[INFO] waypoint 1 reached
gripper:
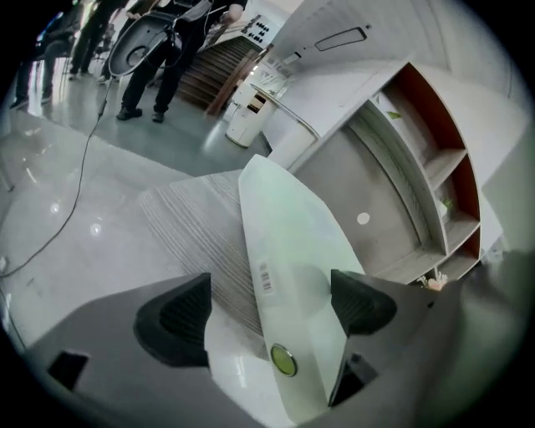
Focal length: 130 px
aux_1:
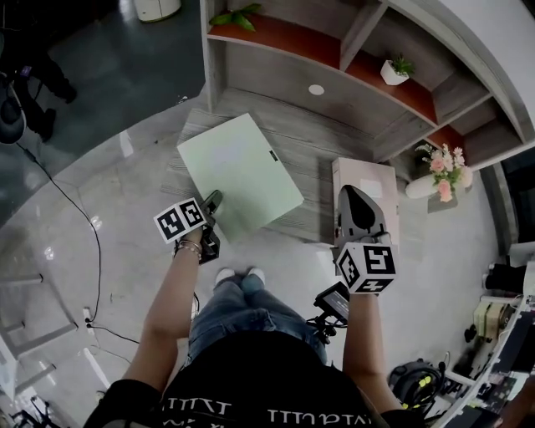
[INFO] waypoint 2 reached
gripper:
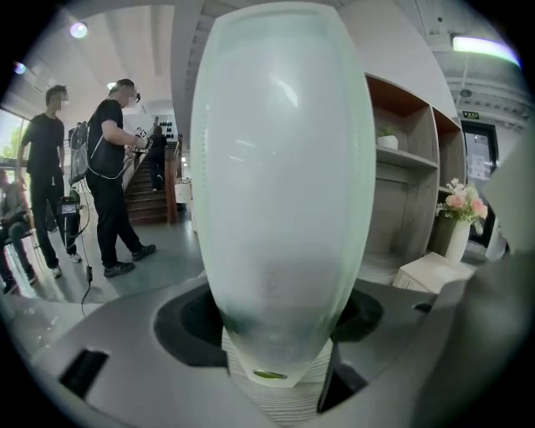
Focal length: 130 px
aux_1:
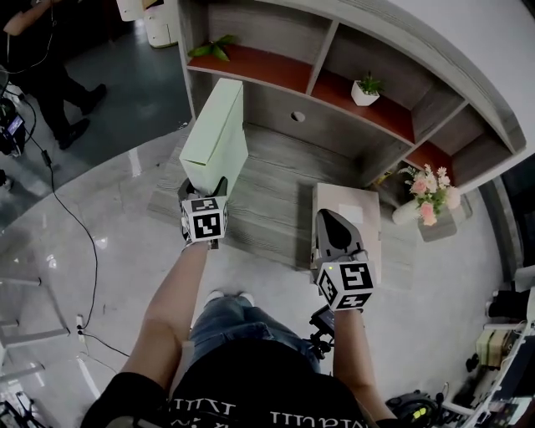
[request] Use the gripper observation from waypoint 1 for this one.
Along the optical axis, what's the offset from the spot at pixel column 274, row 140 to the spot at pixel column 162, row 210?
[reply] -222.6 centimetres
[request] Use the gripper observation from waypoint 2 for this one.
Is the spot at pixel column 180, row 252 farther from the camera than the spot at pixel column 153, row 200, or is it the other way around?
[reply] the spot at pixel column 153, row 200
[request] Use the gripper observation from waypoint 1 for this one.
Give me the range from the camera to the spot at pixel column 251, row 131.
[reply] 144.3 centimetres
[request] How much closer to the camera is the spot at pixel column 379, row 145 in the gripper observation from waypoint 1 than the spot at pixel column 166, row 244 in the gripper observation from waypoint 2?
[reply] 100.8 centimetres
